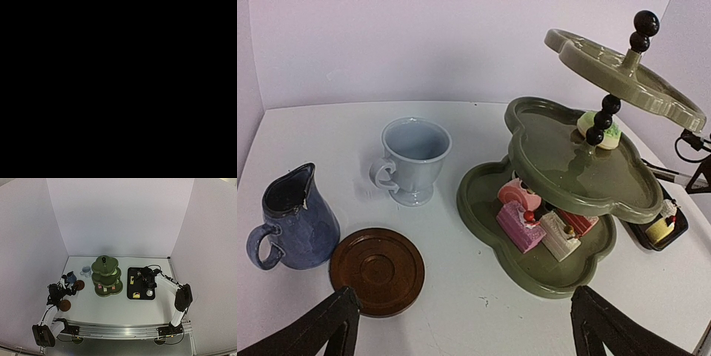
How far do you reckon the dark blue mug at (292, 218) is from pixel (250, 169)? Answer: 212 mm
How far do you reckon pixel (549, 102) is from pixel (431, 210)? Answer: 240 mm
How far do you reckon pixel (527, 125) is from pixel (525, 302)? Answer: 226 mm
